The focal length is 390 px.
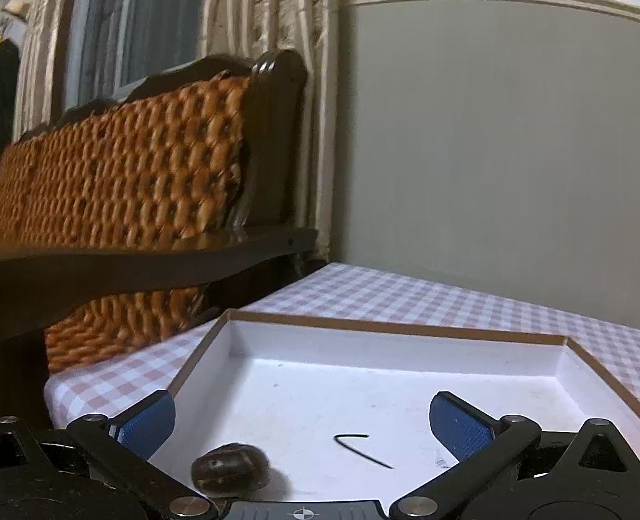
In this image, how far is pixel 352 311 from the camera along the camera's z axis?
1.560ft

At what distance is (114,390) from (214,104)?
531mm

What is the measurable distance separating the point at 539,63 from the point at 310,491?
680 mm

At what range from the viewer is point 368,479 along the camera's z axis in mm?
198

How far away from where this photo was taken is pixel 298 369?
320 mm

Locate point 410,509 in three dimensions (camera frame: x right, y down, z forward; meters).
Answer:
(0.016, 0.043, 0.057)

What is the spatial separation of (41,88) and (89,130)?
884mm

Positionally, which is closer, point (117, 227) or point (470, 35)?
point (470, 35)

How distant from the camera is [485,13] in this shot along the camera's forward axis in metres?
0.541

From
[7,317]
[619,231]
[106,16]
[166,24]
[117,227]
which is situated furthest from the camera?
[106,16]

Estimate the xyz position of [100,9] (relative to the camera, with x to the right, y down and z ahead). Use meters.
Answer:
(-1.047, -1.276, 1.398)

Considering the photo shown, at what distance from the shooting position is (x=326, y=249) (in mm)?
728

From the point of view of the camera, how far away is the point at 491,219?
607 mm

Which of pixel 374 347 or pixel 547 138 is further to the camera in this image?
pixel 547 138

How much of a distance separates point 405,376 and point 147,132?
68.6 centimetres

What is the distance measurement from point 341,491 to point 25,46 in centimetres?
216.4

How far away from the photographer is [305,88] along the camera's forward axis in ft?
2.205

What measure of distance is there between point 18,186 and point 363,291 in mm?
1327

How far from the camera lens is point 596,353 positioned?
379 mm

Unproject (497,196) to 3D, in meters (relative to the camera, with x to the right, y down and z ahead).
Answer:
(0.295, -0.110, 0.595)

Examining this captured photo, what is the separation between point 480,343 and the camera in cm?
31.7

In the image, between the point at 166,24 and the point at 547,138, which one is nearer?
the point at 547,138

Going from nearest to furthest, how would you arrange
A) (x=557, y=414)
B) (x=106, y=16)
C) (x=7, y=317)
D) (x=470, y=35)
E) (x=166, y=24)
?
(x=7, y=317) < (x=557, y=414) < (x=470, y=35) < (x=166, y=24) < (x=106, y=16)
